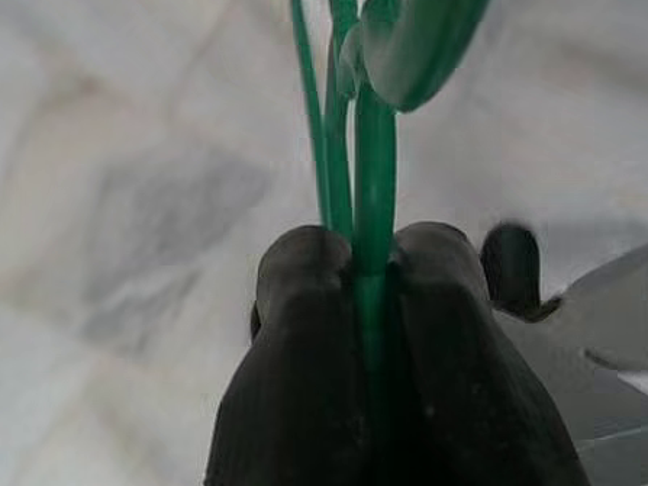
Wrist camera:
Work out whether the point at column 50, row 417 or the point at column 406, row 257 is the more distant one.
Answer: The point at column 50, row 417
Quick sanity check: the pale marble floor @ column 42, row 171 more than 45 cm out from the camera?
Answer: Yep
Quick one: the point at column 395, row 260 or the point at column 621, row 202, which is farther out from the camera?
Answer: The point at column 621, row 202
Would you say the point at column 163, row 166 lies more than 100 cm from where the camera is?
Answer: Nope
What distance separates the point at column 479, row 229 from the camera? No need to be exact.
Answer: Approx. 67 cm
What is the depth value of the point at column 413, row 102? No need to be exact.
Answer: Approx. 8 cm
